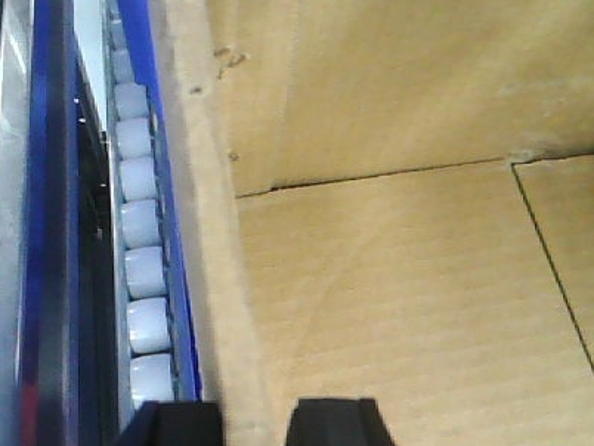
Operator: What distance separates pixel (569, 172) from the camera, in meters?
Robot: 0.361
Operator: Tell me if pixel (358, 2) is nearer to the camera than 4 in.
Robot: no
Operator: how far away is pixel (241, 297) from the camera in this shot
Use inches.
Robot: 4.4
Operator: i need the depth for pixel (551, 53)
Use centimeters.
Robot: 28.8
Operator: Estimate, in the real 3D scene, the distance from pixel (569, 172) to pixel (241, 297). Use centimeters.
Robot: 28.7
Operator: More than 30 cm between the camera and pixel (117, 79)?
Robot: yes
